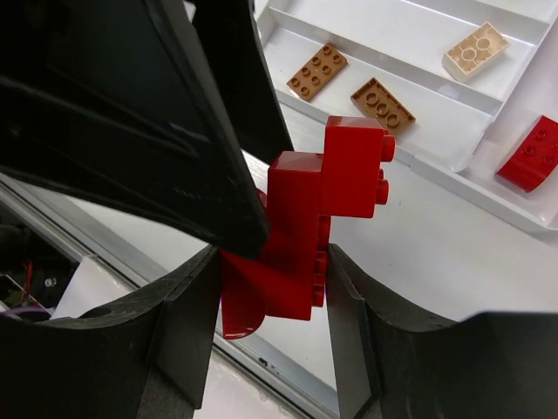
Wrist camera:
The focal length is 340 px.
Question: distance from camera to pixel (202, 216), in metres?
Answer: 0.102 metres

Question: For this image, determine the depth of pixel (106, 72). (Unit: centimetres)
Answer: 8.4 centimetres

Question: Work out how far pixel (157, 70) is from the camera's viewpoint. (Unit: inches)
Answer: 3.2 inches

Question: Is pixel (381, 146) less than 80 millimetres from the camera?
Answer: no

